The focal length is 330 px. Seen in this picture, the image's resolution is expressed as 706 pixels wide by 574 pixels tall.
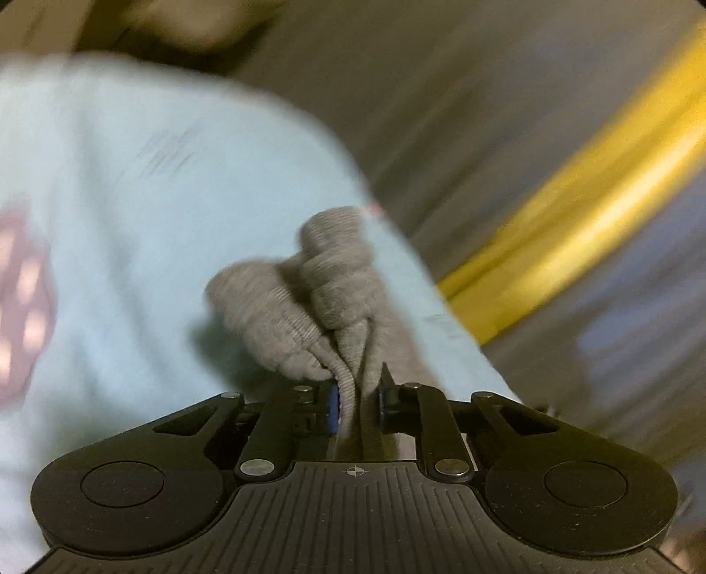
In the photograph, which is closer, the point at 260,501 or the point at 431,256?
the point at 260,501

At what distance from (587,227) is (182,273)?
1.20 meters

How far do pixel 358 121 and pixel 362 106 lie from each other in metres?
0.06

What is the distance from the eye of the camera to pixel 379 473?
6.2 cm

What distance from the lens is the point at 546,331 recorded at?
1.13 m

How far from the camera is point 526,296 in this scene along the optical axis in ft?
3.62

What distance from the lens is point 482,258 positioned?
1130 millimetres

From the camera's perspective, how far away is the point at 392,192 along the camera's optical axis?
1.14m

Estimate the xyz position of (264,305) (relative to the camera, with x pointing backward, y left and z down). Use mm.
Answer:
(-137, 37, 2)

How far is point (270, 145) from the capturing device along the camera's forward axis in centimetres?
32.6

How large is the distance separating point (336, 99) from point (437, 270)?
0.74 meters

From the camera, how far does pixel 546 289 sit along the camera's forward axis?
1064 mm

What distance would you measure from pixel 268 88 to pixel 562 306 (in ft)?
4.60

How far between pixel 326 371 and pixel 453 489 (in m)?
0.08

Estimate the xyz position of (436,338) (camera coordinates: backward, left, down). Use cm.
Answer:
(-39.3, -10.2, 4.7)

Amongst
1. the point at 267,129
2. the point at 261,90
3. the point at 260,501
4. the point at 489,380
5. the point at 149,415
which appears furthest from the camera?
the point at 261,90

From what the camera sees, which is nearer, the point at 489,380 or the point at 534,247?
the point at 489,380

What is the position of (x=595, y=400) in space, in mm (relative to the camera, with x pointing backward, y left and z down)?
(-1233, -1174, 484)

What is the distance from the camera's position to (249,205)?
248mm

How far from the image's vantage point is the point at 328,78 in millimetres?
999

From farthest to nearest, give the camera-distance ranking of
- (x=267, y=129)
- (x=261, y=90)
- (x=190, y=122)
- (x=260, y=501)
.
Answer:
(x=261, y=90) → (x=267, y=129) → (x=190, y=122) → (x=260, y=501)

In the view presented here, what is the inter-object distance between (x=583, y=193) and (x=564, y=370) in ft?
2.47

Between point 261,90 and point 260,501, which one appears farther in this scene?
point 261,90
